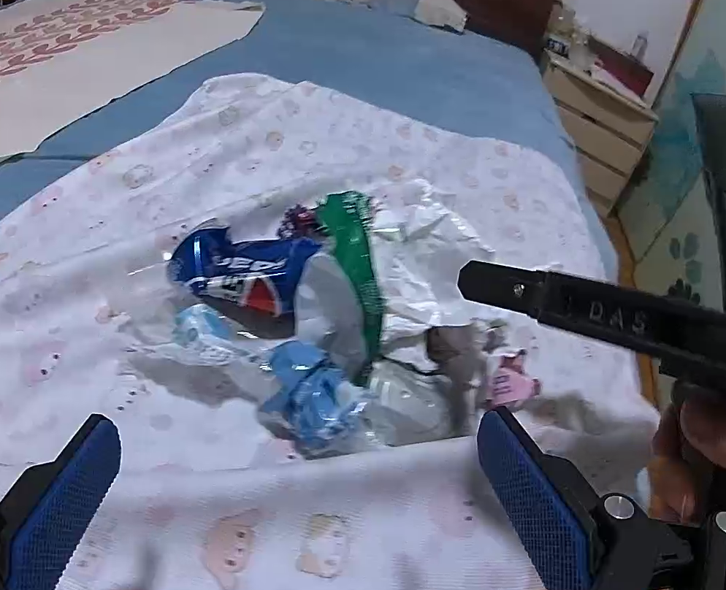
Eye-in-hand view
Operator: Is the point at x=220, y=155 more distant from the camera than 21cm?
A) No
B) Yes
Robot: B) Yes
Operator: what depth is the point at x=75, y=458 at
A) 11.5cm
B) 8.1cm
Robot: B) 8.1cm
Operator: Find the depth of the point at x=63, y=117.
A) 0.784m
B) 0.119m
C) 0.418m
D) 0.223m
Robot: C) 0.418m
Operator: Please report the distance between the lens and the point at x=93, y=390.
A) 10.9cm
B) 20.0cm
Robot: B) 20.0cm
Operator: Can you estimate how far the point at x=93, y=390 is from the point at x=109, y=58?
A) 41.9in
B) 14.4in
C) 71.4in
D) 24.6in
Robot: D) 24.6in
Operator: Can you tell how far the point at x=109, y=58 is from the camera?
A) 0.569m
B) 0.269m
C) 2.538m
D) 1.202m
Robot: A) 0.569m
